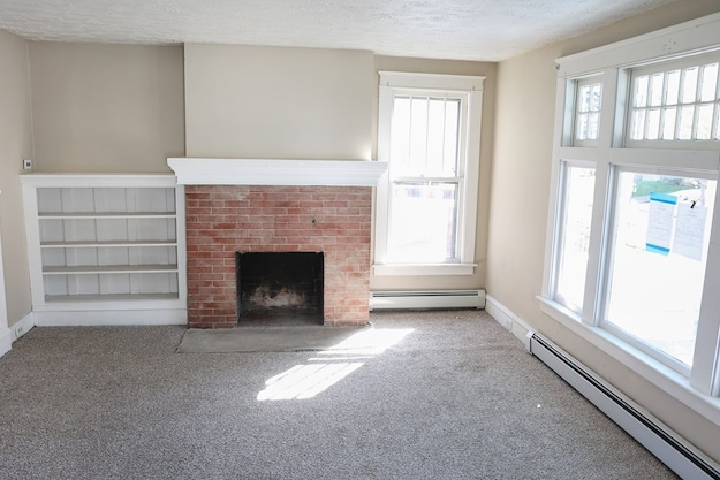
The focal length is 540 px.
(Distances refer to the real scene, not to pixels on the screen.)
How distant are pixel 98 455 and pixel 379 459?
157 centimetres

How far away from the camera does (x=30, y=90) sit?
16.3ft

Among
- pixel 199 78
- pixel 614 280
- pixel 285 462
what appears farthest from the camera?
pixel 199 78

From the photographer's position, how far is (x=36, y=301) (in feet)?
16.4

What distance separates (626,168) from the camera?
3.52m

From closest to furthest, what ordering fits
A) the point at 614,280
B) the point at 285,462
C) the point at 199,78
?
the point at 285,462
the point at 614,280
the point at 199,78

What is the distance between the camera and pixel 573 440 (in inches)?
128

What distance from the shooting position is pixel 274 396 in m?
3.74

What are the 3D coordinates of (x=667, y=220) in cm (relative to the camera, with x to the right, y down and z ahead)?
(184, -12, 322)

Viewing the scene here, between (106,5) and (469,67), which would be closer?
(106,5)

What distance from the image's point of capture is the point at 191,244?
5018 mm

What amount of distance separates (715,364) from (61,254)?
5338mm

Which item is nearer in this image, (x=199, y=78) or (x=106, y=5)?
(x=106, y=5)

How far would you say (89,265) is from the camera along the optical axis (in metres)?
5.27

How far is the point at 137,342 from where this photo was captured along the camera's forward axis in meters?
4.69

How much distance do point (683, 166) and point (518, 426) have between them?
1825 millimetres

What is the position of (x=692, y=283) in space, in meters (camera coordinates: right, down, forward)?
(1.87, 0.25, 3.02)

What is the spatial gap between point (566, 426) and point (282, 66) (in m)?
3.75

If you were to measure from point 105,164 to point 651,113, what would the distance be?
15.3ft

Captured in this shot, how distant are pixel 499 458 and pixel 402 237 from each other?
2955 millimetres

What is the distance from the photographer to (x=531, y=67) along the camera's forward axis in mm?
4743

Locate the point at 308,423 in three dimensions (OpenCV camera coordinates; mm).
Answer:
(-329, 1161, 3393)

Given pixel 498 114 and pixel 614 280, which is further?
pixel 498 114
